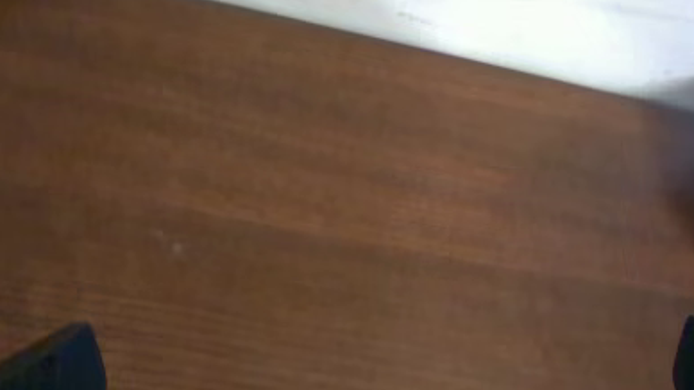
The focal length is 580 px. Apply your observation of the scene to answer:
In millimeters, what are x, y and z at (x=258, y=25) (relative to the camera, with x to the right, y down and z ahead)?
(-61, -117, 400)

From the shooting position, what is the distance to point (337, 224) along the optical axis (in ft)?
1.186

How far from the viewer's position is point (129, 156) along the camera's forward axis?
1.165ft

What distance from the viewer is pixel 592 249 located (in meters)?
0.384

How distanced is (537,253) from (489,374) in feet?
0.278

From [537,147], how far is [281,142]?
179mm

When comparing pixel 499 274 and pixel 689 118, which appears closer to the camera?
pixel 499 274

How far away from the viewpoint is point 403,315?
349 millimetres

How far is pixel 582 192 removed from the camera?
397mm

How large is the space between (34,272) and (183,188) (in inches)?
3.42

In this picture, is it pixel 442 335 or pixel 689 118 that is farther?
pixel 689 118

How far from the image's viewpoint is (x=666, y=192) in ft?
1.341

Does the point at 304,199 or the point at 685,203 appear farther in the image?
the point at 685,203

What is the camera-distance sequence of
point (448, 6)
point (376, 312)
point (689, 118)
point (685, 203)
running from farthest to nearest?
point (689, 118)
point (685, 203)
point (448, 6)
point (376, 312)

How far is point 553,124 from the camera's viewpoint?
412 millimetres

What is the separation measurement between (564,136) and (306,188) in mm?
192

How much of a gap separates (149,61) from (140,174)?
0.255ft

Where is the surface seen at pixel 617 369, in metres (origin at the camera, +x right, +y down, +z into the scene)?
(0.170, 0.109, 0.359)

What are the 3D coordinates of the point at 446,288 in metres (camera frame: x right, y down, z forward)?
(0.062, 0.057, 0.359)

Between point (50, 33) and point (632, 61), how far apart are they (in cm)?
39.3

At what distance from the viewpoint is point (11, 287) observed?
12.66 inches

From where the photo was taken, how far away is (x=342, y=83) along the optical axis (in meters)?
0.395

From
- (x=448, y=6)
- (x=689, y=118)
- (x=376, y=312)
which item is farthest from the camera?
(x=689, y=118)
